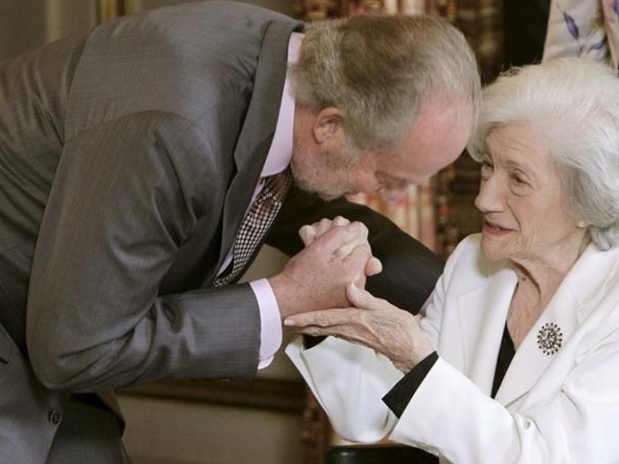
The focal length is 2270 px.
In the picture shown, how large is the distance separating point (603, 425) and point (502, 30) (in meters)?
3.10

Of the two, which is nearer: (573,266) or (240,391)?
(573,266)

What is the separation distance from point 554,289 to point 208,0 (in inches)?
35.6

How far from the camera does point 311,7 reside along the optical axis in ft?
23.0

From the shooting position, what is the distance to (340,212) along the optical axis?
15.1 feet

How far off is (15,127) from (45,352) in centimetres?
38

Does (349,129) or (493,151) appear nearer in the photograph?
(349,129)

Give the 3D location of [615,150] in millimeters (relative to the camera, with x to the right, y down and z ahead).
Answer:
(555, -147, 4110)

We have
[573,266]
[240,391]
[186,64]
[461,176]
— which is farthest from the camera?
[240,391]

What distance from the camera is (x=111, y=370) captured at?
3.52 metres

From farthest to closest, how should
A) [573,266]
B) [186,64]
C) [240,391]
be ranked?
[240,391] → [573,266] → [186,64]

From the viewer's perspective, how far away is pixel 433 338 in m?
4.59

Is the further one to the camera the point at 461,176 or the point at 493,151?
the point at 461,176

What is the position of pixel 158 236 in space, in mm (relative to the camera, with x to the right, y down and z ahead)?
(-228, 6, 3443)

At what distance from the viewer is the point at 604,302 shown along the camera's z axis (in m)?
4.01

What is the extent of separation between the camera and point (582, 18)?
5608 mm

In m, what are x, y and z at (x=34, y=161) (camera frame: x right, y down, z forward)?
(-0.44, -0.11, 3.60)

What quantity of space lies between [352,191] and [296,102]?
0.71 ft

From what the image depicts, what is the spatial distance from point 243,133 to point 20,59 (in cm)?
48

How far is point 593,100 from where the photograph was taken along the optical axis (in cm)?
414

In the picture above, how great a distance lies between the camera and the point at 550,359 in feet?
13.5

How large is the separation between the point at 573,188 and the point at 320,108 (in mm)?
690

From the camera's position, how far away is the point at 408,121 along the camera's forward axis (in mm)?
3580
